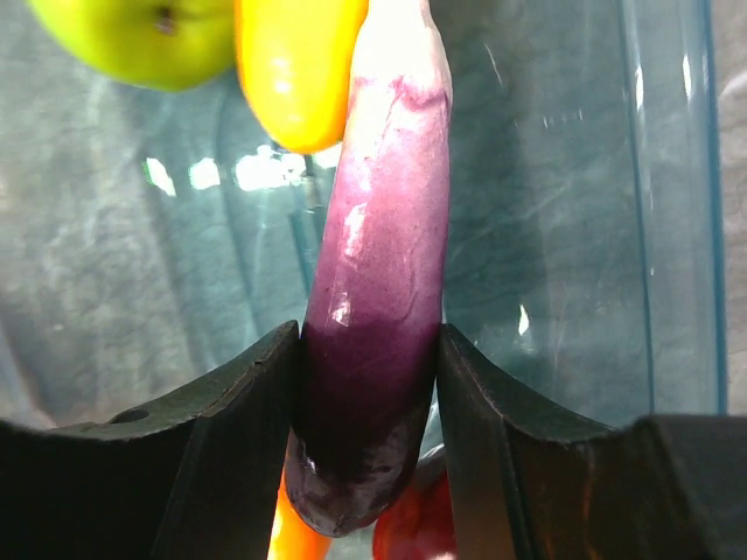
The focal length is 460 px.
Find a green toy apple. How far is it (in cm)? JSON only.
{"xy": [169, 46], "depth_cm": 15.1}
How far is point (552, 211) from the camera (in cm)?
17.3
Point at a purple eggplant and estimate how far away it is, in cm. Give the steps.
Position in the image: (369, 333)
Endpoints: (319, 260), (443, 276)
Size in pixels = √((443 - 319)² + (276 - 260)²) = 125 px
Actual size ≈ 3.5 cm
Distance from the camera = focal length · actual size / size in pixels = 460 · 3.5 / 125 = 12.9 cm
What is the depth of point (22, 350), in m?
0.304
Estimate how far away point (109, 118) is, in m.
0.233
